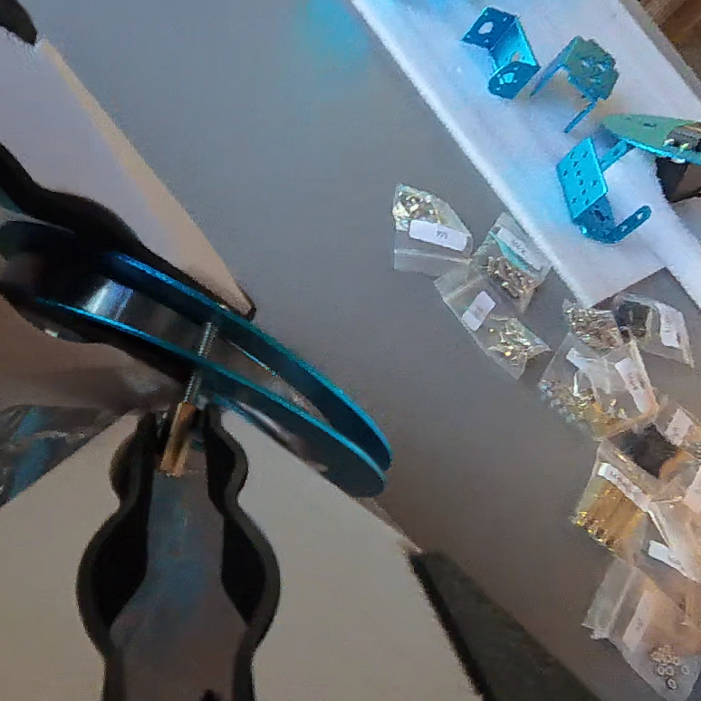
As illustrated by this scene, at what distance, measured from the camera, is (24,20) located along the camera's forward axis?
13.2 centimetres

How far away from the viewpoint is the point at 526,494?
356 mm

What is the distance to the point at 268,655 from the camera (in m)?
0.076

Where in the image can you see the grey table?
[212, 14]

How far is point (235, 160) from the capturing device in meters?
0.369

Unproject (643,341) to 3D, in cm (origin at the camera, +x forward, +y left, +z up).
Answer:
(46.4, -15.6, -0.3)

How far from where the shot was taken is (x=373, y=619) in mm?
83

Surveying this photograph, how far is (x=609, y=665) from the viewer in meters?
0.327

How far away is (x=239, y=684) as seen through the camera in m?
0.072

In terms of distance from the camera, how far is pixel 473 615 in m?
0.087

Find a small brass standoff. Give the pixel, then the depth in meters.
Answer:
(177,439), 0.143 meters

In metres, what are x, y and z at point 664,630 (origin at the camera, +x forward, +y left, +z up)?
(0.353, -0.138, -0.131)
